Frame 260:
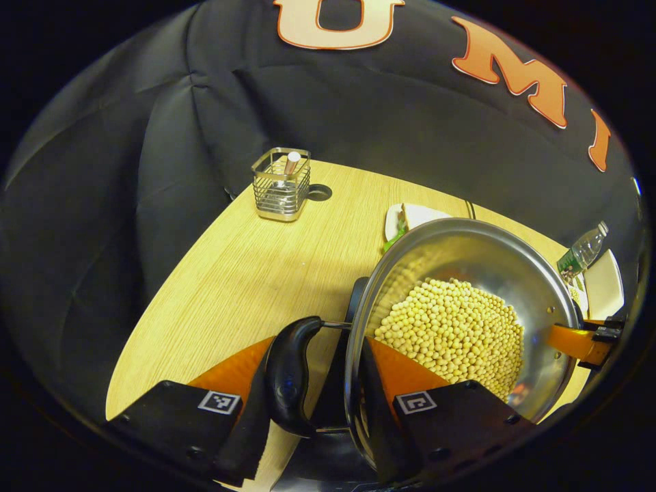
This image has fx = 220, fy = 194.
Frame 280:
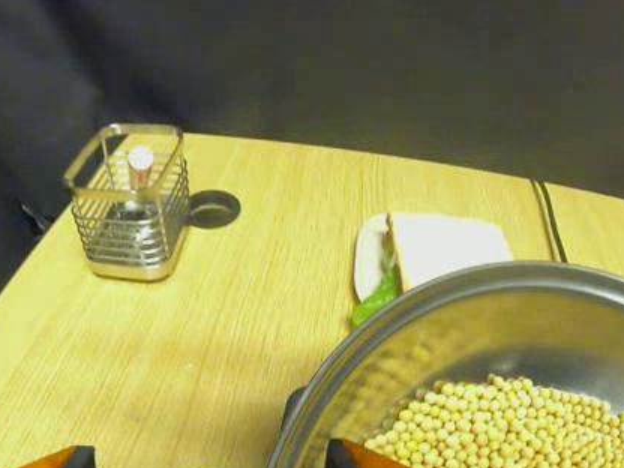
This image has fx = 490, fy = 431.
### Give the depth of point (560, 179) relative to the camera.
About 54.3 cm.

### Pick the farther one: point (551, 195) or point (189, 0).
Point (551, 195).

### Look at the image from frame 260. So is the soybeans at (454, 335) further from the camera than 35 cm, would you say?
No.

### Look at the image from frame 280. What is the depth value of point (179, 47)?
About 48.8 cm.

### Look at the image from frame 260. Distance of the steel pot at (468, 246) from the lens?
About 18.4 cm.

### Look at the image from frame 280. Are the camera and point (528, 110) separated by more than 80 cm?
No.

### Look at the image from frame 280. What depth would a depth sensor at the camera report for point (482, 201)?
About 50.2 cm.

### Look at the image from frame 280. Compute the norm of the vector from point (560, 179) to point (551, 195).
About 3.5 cm.

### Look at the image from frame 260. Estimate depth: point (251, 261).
About 29.7 cm.

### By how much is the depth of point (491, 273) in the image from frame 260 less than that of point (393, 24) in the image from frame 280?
25.0 cm.

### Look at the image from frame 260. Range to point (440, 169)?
About 44.4 cm.

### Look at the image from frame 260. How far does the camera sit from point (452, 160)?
About 41.0 cm.

